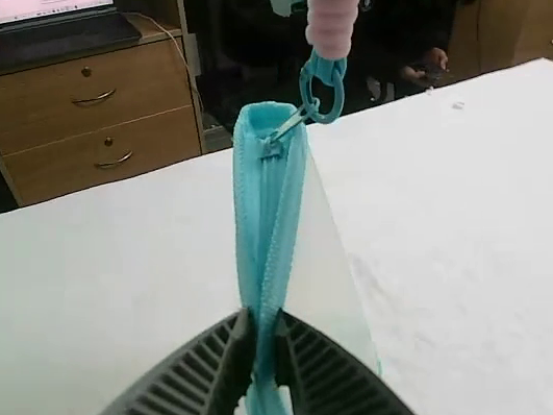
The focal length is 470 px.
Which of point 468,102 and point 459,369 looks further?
point 468,102

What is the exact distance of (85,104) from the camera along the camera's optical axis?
46.78 inches

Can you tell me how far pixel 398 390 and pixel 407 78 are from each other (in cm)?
135.5

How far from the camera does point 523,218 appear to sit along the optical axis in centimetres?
44.0

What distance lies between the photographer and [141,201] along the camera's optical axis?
484 mm

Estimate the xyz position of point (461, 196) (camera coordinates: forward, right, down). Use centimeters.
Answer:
(46.9, 18.5, -1.1)

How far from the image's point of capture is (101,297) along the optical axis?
0.385 metres

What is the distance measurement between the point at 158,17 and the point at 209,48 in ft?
2.683

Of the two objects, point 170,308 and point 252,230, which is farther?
point 170,308

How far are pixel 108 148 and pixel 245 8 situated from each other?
0.992m

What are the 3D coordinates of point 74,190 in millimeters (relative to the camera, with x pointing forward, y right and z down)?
(1290, -549, -46)

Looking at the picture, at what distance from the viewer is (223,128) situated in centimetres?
207.3

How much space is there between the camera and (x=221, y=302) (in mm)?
374

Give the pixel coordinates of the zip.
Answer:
(261,214)

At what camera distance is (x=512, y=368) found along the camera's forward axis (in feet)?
1.046

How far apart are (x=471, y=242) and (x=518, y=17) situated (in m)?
1.183

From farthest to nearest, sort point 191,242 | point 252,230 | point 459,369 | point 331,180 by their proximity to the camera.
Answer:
point 331,180
point 191,242
point 459,369
point 252,230

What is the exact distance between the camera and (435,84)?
1.483 meters
